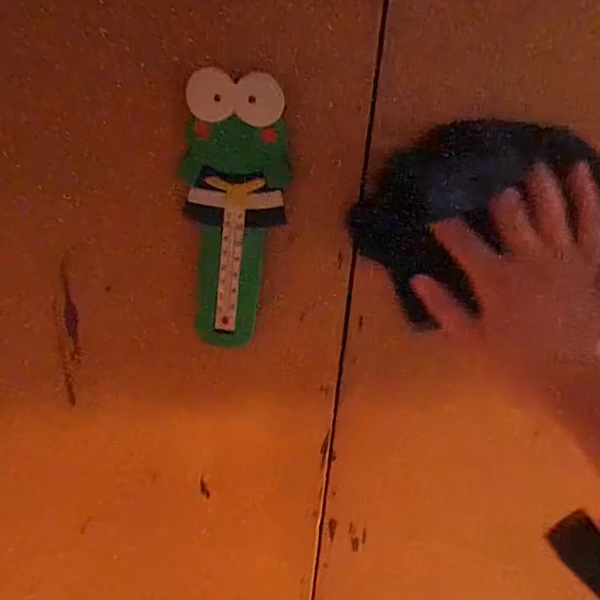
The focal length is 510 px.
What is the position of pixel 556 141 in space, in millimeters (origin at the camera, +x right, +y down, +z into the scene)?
(150, -93, 301)

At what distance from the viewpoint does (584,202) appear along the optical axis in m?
0.304

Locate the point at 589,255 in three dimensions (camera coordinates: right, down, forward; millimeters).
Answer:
(171, -27, 303)

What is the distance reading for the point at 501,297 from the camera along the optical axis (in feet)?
1.045

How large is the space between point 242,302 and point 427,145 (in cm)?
15.7

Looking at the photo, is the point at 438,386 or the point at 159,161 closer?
the point at 159,161

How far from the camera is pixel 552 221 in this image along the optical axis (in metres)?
0.303

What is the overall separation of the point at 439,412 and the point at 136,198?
0.246 meters

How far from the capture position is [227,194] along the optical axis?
0.331m

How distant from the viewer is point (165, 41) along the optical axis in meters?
0.288

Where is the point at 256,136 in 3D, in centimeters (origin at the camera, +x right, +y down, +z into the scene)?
(-2.8, -10.3, 32.5)

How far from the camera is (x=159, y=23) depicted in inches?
11.14

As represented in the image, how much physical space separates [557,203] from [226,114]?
0.206 m

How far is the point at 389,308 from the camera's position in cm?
34.9

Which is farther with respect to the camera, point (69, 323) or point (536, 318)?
point (69, 323)

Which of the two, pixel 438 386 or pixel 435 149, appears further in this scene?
pixel 438 386

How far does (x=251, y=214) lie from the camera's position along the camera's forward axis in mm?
339

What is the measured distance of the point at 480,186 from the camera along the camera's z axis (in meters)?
0.311

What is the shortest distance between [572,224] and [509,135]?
0.213 ft

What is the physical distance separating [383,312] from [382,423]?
83 millimetres
